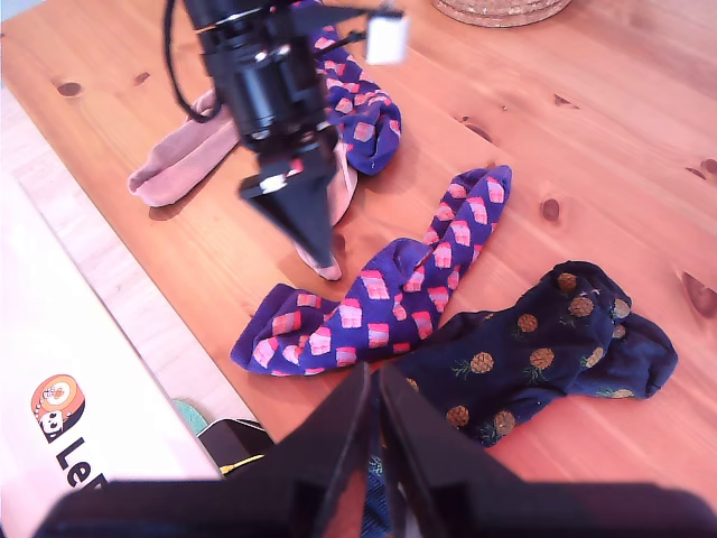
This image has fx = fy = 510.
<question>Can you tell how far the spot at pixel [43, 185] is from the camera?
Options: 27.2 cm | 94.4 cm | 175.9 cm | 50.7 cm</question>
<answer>50.7 cm</answer>
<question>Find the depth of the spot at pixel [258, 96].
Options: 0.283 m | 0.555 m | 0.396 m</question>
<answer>0.283 m</answer>
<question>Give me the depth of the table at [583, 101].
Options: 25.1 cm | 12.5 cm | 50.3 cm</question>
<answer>50.3 cm</answer>
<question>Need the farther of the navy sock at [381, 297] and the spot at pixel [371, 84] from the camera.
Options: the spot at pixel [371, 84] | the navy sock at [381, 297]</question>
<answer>the spot at pixel [371, 84]</answer>
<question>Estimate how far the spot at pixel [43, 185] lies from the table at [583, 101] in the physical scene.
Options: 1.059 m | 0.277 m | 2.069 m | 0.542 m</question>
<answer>0.542 m</answer>
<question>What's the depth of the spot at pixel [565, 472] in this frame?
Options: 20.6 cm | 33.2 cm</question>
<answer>33.2 cm</answer>
